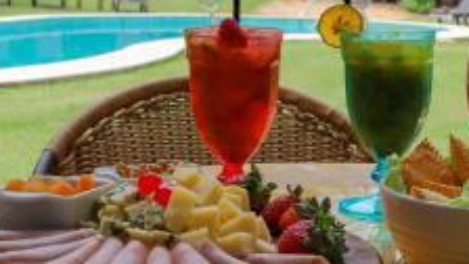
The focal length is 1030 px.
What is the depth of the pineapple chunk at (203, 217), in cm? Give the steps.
Edges: (188, 220), (219, 214)
True size ≈ 3.1 cm
Apparent size = √((219 − 188)² + (220 − 214)²) = 32 px
Depth = focal length × true size ÷ apparent size = 1030 × 3.1 ÷ 32 = 99.8 cm
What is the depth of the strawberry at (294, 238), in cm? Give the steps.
Edges: (277, 239), (309, 239)
True size ≈ 3.1 cm
Apparent size = 309 − 277 = 32 px
Depth = focal length × true size ÷ apparent size = 1030 × 3.1 ÷ 32 = 99.8 cm
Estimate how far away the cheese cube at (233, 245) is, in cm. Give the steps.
Edges: (216, 243), (254, 243)
True size ≈ 3.7 cm
Apparent size = 254 − 216 = 38 px
Depth = focal length × true size ÷ apparent size = 1030 × 3.7 ÷ 38 = 100.3 cm
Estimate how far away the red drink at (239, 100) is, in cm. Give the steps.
Edges: (224, 19), (238, 179)
True size ≈ 20.8 cm
Apparent size = √((238 − 224)² + (179 − 19)²) = 161 px
Depth = focal length × true size ÷ apparent size = 1030 × 20.8 ÷ 161 = 133.1 cm
